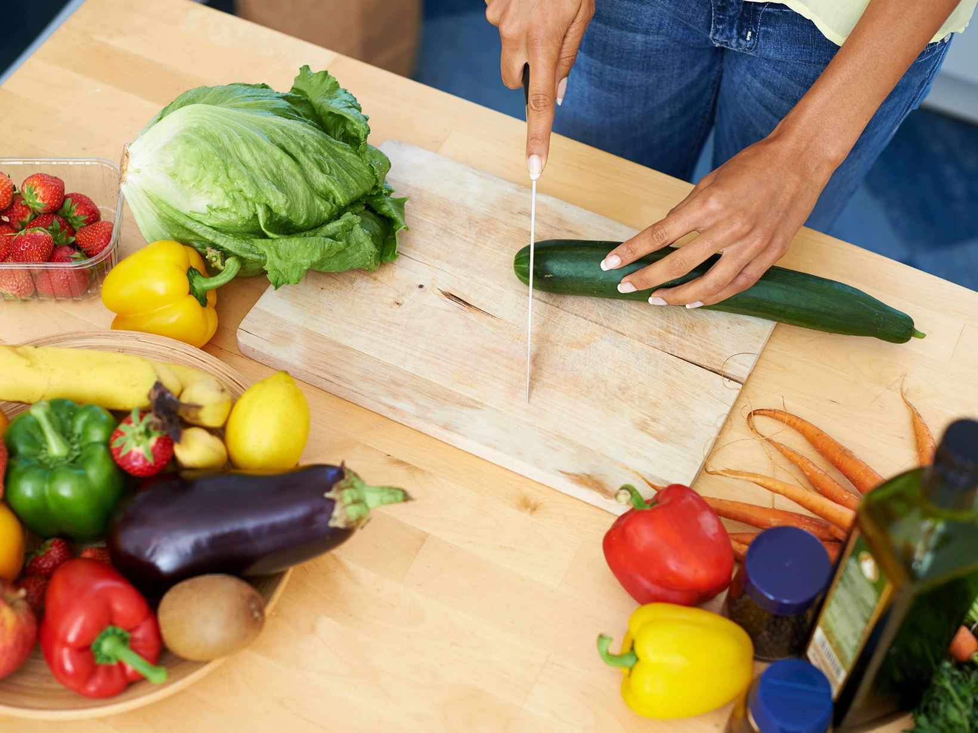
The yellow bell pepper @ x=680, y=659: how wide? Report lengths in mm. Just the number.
70
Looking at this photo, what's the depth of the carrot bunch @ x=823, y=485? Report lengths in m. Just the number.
0.988
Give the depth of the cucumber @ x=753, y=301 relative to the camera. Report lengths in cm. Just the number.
106.7
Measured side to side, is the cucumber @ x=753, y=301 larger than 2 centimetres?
Yes.
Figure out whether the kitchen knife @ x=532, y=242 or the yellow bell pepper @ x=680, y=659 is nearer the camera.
yellow bell pepper
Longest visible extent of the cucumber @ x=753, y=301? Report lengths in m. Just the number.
0.331
